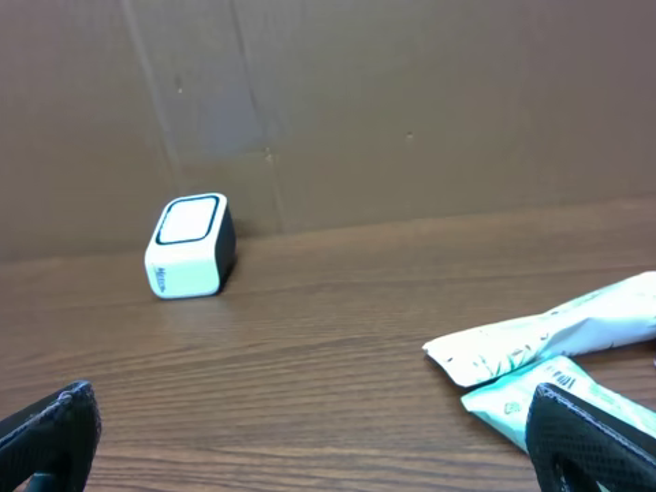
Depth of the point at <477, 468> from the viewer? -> The point at <477, 468> sits about 10.9in away.
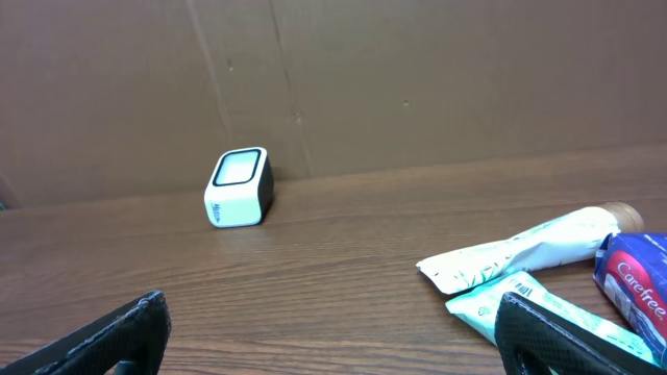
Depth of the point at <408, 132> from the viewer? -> The point at <408, 132> sits about 23.5in away.
